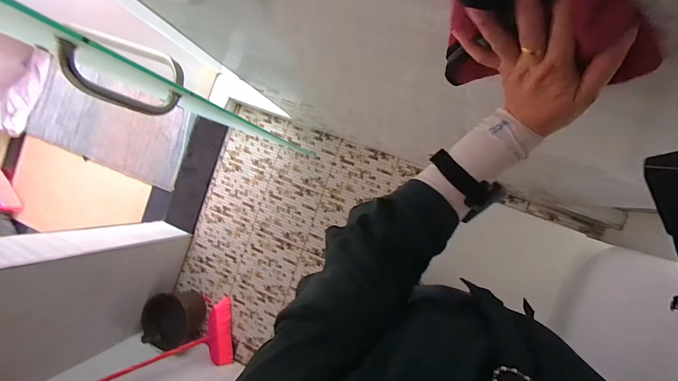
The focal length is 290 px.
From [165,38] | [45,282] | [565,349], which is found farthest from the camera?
[165,38]

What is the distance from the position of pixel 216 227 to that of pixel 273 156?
19.36 inches

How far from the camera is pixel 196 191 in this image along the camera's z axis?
1.577m

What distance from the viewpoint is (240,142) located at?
152.4 centimetres

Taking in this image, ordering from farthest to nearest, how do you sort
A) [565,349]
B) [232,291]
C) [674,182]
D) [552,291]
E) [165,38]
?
[232,291] > [165,38] > [552,291] > [565,349] > [674,182]

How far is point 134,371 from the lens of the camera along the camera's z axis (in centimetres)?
119.7

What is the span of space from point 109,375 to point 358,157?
1372 mm

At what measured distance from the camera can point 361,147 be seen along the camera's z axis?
1412mm

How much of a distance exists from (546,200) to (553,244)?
0.441 metres

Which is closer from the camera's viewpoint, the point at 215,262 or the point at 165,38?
the point at 165,38

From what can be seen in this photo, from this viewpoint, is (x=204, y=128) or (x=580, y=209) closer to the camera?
(x=580, y=209)

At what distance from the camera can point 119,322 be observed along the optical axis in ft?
4.681

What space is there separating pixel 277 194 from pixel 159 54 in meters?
0.887

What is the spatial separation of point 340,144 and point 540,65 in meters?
1.193

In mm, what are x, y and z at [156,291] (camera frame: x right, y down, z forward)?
(-946, 522, 1510)

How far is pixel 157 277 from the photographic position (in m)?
1.495

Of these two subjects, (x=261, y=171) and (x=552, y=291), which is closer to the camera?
(x=552, y=291)

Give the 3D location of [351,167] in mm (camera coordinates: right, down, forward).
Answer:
(63, -113, 1421)

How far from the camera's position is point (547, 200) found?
123.0cm

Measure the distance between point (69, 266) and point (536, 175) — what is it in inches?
75.26

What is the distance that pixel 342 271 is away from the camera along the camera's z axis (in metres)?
0.326

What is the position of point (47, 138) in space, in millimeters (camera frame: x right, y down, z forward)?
(-1730, -307, 1729)

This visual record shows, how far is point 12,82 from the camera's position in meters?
1.815
